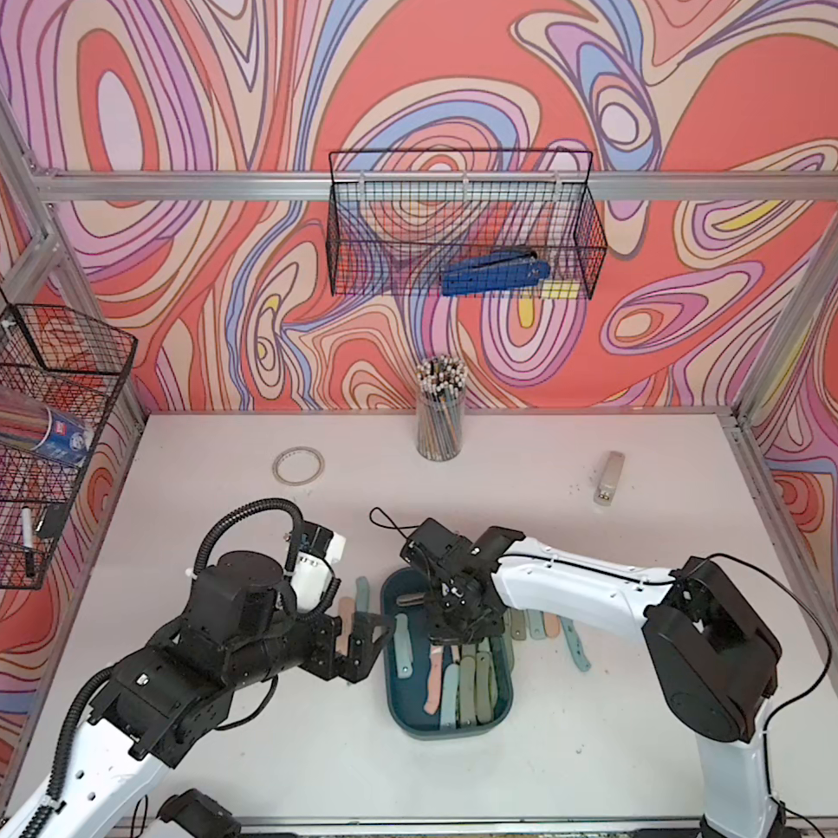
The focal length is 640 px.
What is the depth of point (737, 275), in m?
1.055
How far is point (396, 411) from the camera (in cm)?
126.2
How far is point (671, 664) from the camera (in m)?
0.505
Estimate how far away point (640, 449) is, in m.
1.179
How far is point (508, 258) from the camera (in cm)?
89.6
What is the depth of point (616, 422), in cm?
124.5
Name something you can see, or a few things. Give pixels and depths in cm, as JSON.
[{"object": "pencil holder cup", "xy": [440, 381], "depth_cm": 101.8}, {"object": "masking tape roll", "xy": [298, 466], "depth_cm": 115.1}, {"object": "blue tool in basket", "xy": [517, 269], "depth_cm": 92.2}]
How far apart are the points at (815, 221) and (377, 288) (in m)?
0.687
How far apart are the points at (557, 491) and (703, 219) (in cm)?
48.6
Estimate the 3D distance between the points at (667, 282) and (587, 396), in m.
0.265
